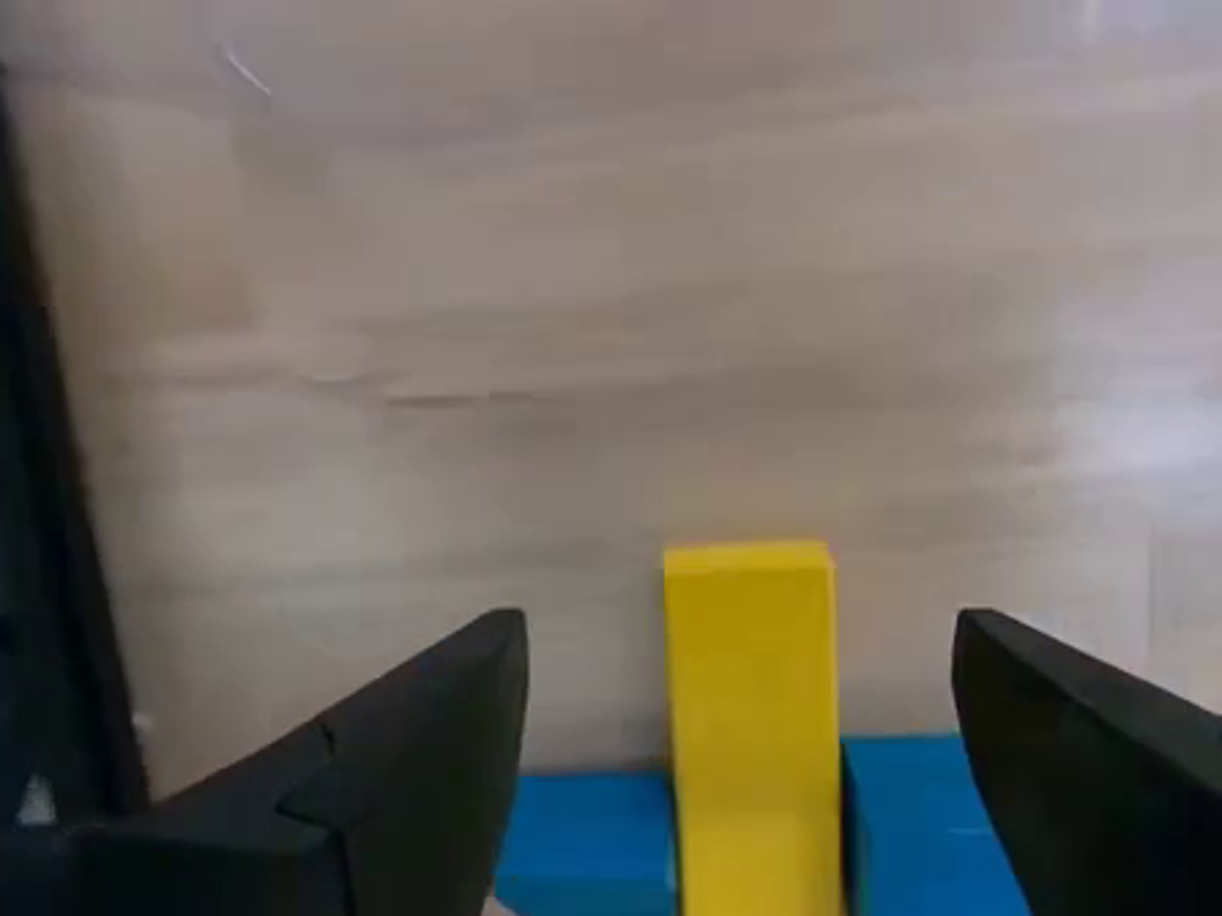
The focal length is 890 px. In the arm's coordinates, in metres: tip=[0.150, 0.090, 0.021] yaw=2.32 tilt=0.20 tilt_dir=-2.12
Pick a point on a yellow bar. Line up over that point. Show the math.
Yellow bar: pixel (747, 723)
Going straight down, the gripper lands at: (748, 616)
Offset right in the image ≈ 0.001 m
Offset up in the image ≈ -0.016 m
Image right, in the arm's axes = (cos(yaw), sin(yaw)) = (cos(2.32), sin(2.32)) = (-0.681, 0.732)
Image up, in the arm's axes = (-sin(yaw), cos(yaw)) = (-0.732, -0.681)
Move = offset right * image right + offset up * image up = 0.001 * (-0.681, 0.732) + (-0.016) * (-0.732, -0.681) = (0.011, 0.012) m
Target = tip + move = (0.150, 0.090) + (0.011, 0.012) = (0.161, 0.102) m
Distance to move = sqrt(0.011^2 + 0.012^2) = 0.016 m
Lined up to begin with (within 0.02 m)? 0.016 < 0.02, so yes
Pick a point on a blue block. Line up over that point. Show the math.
Blue block: pixel (939, 873)
Going straight down, the gripper lands at: (748, 616)
Offset right in the image ≈ 0.026 m
Offset up in the image ≈ -0.031 m
Image right, in the arm's axes = (cos(yaw), sin(yaw)) = (cos(2.32), sin(2.32)) = (-0.681, 0.732)
Image up, in the arm's axes = (-sin(yaw), cos(yaw)) = (-0.732, -0.681)
Move = offset right * image right + offset up * image up = 0.026 * (-0.681, 0.732) + (-0.031) * (-0.732, -0.681) = (0.005, 0.040) m
Target = tip + move = (0.150, 0.090) + (0.005, 0.040) = (0.155, 0.130) m
Distance to move = sqrt(0.005^2 + 0.040^2) = 0.040 m
Lined up to begin with (within 0.02 m)? 0.040 >= 0.02, so no
